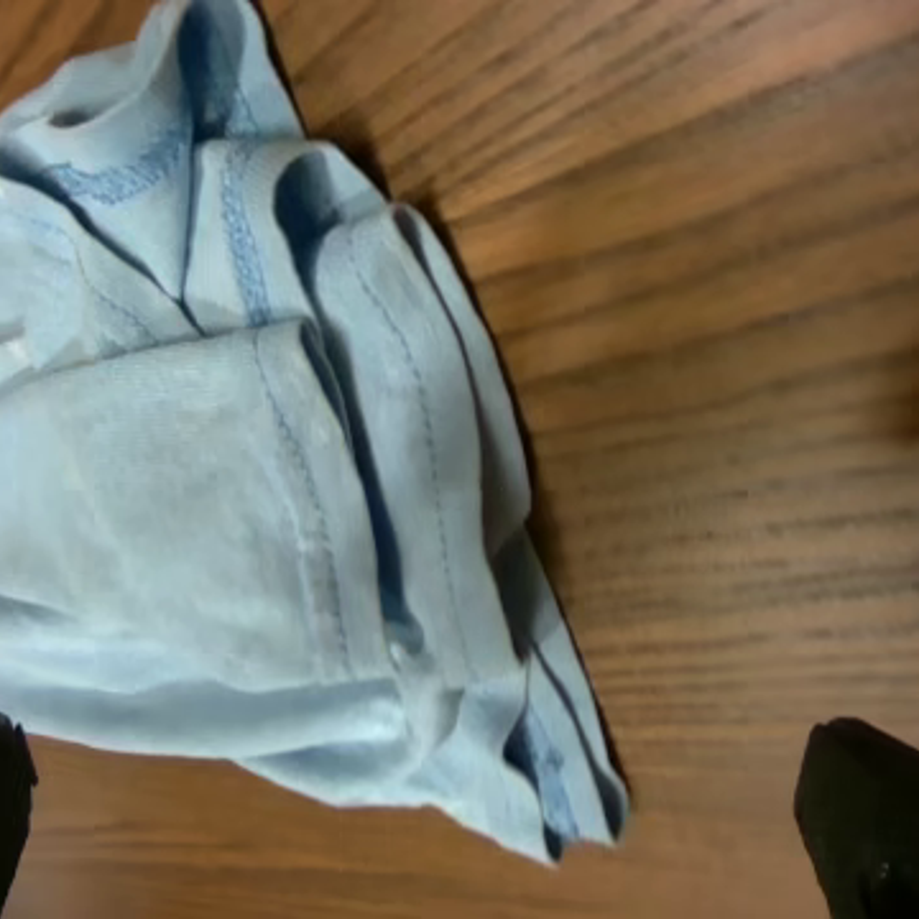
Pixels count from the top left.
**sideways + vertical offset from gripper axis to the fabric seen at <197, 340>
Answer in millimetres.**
Left: 42 mm and up: 25 mm

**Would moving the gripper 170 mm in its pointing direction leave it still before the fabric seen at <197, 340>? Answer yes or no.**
No

